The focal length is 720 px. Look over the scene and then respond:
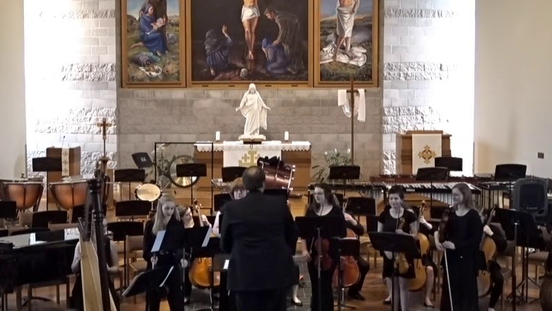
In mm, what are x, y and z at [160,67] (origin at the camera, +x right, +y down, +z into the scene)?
(-3131, -2383, 19469)

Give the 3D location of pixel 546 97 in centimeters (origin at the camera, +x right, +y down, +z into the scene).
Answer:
(567, -121, 1531)

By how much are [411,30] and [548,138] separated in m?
5.57

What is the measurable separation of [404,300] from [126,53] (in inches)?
504

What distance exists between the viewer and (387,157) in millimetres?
19731

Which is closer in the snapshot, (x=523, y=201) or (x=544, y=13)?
(x=523, y=201)

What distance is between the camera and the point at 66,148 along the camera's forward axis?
689 inches

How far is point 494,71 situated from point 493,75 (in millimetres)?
124

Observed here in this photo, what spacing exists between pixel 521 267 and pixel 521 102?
5.67m

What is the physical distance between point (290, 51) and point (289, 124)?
1.98 m

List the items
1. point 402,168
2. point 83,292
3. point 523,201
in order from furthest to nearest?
point 402,168 → point 523,201 → point 83,292

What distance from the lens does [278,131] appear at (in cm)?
1980

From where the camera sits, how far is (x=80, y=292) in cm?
784

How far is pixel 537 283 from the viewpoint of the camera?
10441 millimetres

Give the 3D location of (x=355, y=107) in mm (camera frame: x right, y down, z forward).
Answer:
(2112, -1291, 19316)

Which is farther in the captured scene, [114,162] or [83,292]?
[114,162]

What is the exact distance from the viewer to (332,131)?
65.0ft

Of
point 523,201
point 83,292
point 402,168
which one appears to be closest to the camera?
point 83,292

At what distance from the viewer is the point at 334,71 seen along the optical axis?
775 inches

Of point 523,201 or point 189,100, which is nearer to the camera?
point 523,201

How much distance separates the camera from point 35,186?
14208 millimetres

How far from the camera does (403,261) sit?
29.1ft

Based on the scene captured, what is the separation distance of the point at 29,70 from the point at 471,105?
12.2 meters
